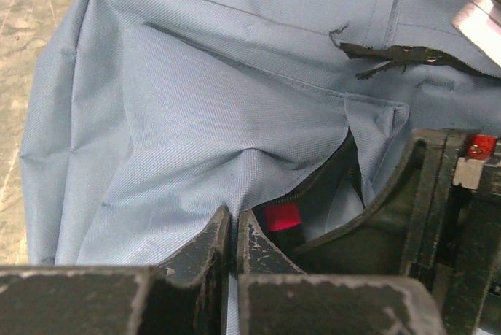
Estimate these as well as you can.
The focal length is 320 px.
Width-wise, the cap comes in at 14 mm.
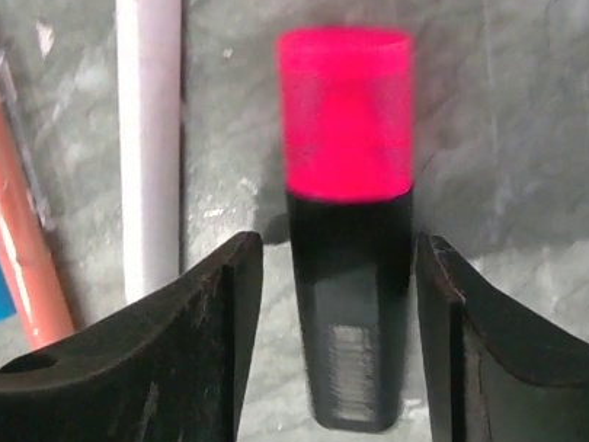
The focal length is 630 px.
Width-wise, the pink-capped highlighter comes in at 27 mm.
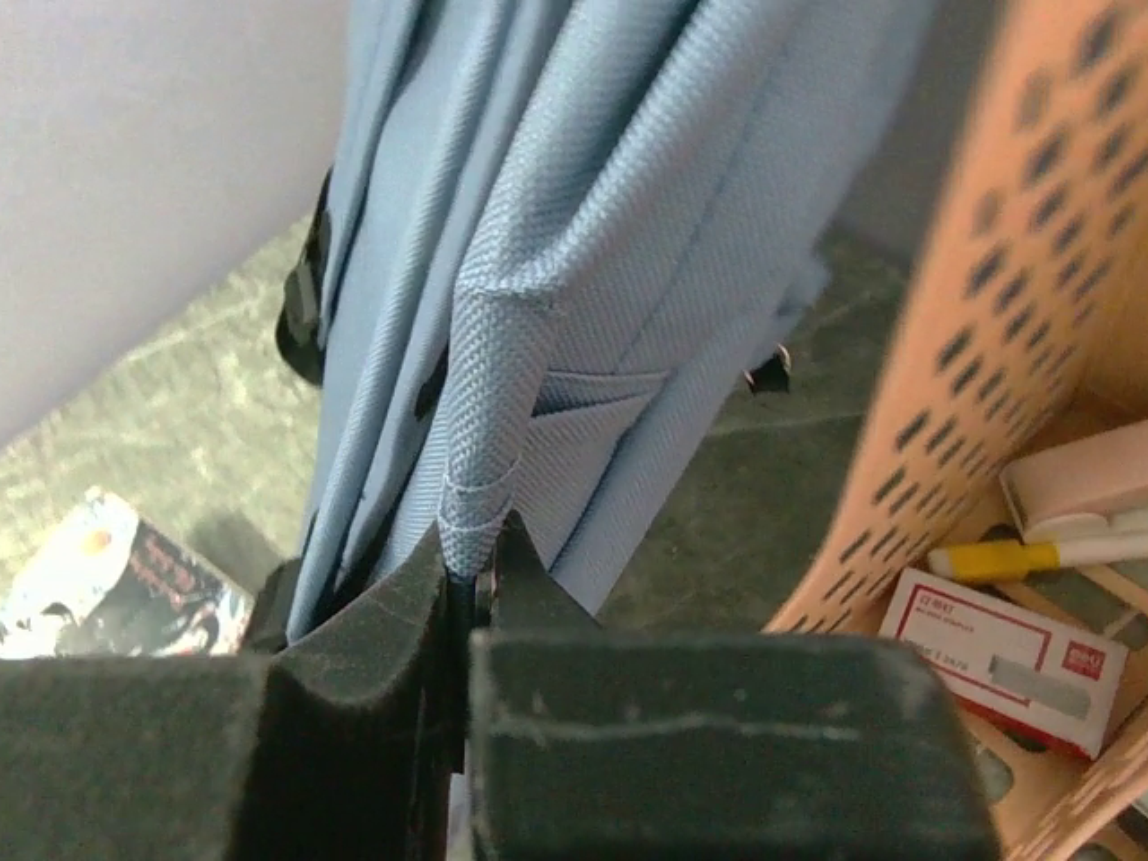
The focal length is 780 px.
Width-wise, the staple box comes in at 38 mm.
